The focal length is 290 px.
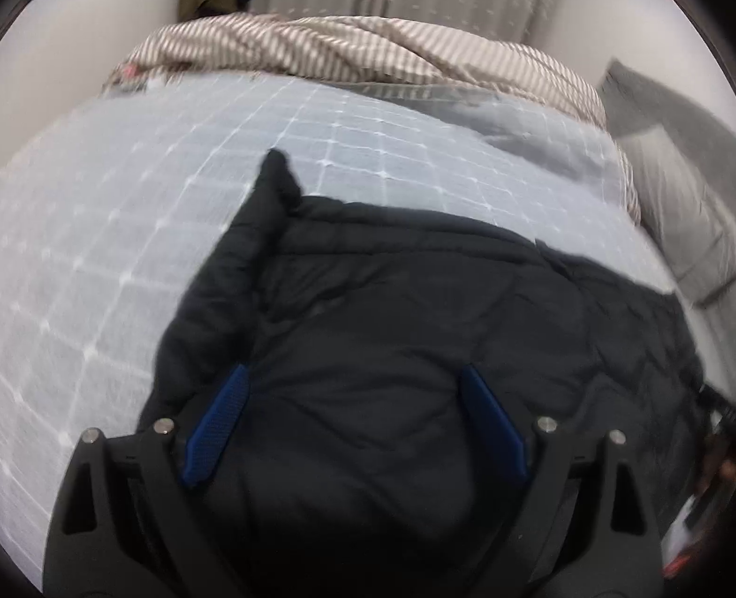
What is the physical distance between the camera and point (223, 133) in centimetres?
31.3

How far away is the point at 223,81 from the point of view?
1.526 ft

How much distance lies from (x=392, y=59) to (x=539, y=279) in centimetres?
57.9

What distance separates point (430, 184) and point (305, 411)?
0.321 metres

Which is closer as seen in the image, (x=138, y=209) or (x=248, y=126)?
(x=138, y=209)

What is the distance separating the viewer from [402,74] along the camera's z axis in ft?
1.584

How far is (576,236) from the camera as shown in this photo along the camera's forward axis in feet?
1.349

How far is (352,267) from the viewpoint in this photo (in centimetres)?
18.1

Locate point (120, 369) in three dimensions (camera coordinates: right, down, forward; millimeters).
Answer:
(-155, 46, 127)

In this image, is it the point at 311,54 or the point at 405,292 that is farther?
the point at 311,54

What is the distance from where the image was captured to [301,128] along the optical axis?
359 mm

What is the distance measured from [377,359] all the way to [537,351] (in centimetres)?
10.7

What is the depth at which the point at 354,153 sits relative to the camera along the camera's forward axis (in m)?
0.344

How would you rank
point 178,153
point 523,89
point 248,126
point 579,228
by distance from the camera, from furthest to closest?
1. point 523,89
2. point 579,228
3. point 248,126
4. point 178,153

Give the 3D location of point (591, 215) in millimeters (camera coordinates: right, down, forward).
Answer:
(527, -189, 502)

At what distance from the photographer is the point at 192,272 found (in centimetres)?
18.5

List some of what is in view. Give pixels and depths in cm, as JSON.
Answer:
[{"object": "black quilted jacket", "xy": [412, 322], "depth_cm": 15.7}]

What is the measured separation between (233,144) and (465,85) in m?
0.518
